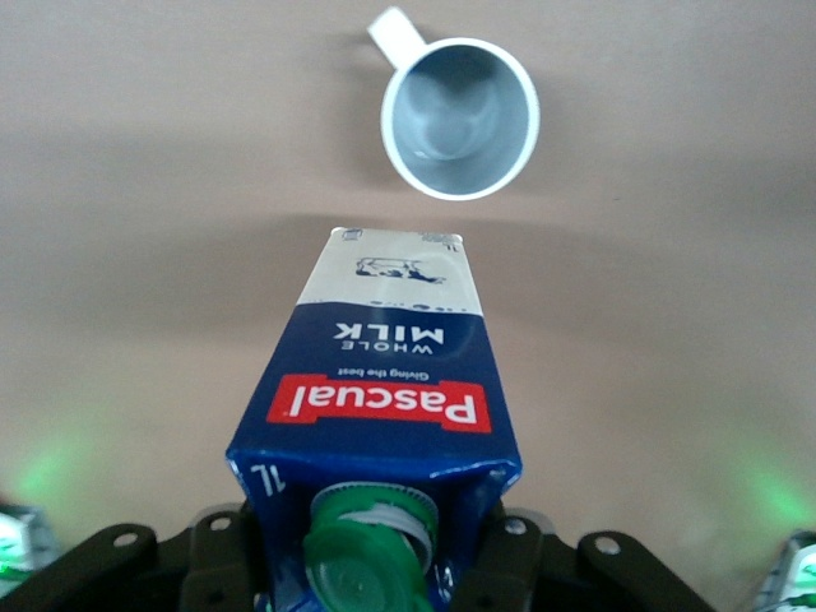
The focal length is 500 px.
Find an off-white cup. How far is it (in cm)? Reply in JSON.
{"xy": [460, 116], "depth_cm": 35.2}
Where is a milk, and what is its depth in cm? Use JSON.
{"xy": [381, 421], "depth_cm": 11.7}
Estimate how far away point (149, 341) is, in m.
0.433
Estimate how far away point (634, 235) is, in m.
0.391
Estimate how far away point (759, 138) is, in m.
0.359
